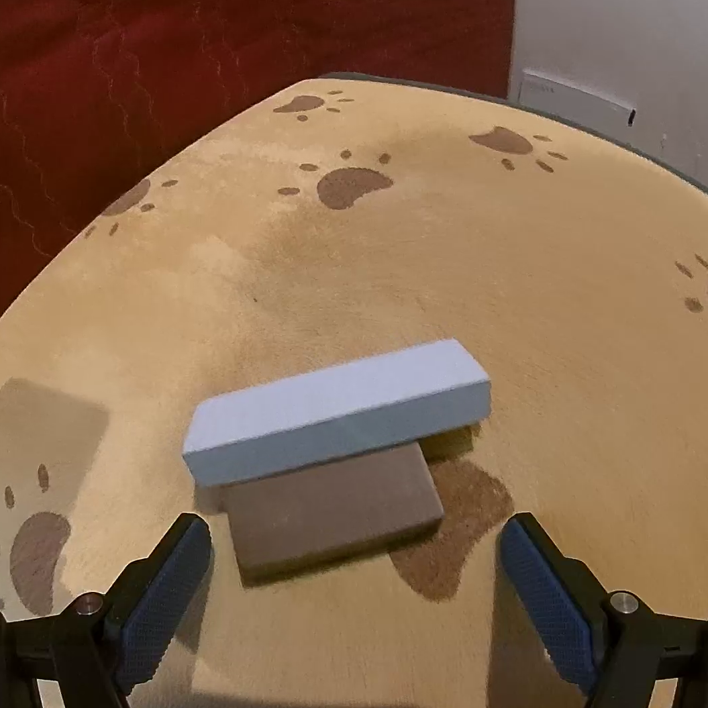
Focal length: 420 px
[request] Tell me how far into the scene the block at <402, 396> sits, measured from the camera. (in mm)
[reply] about 114 millimeters
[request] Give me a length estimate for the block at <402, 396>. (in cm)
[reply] about 9.0 centimeters
